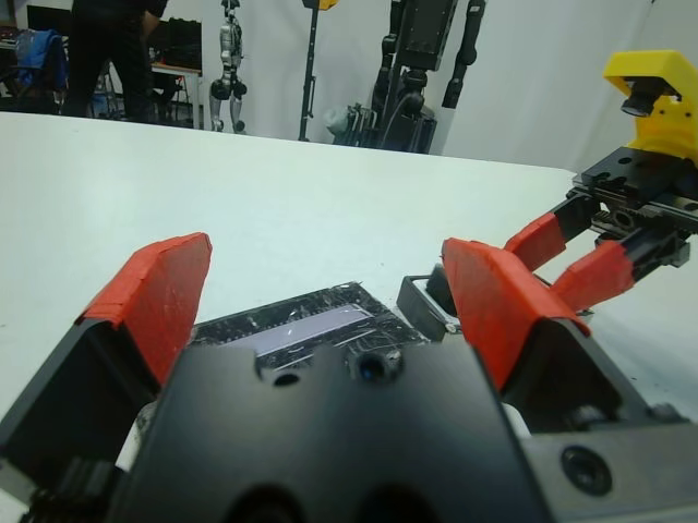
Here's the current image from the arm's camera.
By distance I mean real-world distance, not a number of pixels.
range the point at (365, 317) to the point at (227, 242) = 14 cm
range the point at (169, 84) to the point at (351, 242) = 236 cm
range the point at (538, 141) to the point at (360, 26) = 137 cm
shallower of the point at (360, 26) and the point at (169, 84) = The point at (360, 26)
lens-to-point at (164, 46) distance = 185 cm
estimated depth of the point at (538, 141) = 216 cm
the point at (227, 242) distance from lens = 25 cm
